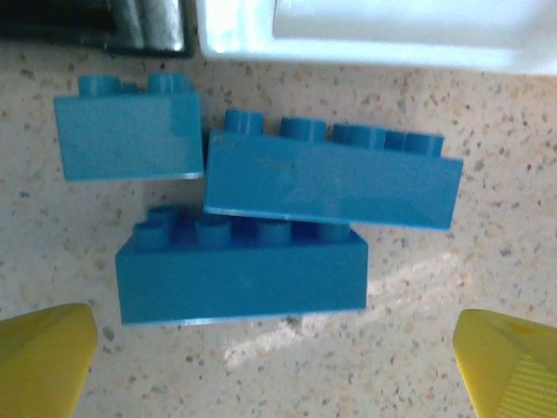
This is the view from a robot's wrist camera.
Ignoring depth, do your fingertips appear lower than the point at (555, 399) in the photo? no
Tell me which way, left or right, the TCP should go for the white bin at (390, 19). right
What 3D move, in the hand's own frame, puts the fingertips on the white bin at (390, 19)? 0.9 inches to the right; 2.8 inches up; 0.7 inches forward
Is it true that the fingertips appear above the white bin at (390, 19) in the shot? no
